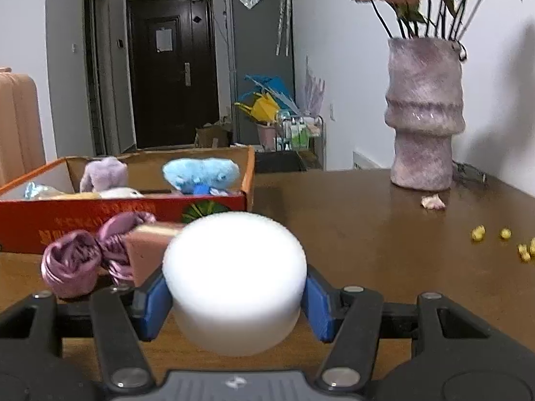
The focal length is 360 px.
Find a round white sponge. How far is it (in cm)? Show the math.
Position in the image: (234, 281)
Edges: (171, 295), (307, 271)
Span in the image = sqrt((307 - 171)^2 + (295 - 271)^2) = 138 px
Actual span: about 4.9 cm
Distance = focal length * actual span / span in the image = 360 * 4.9 / 138 = 12.8 cm
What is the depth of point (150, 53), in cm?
456.4
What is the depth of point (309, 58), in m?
2.338
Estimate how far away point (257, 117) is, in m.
2.719
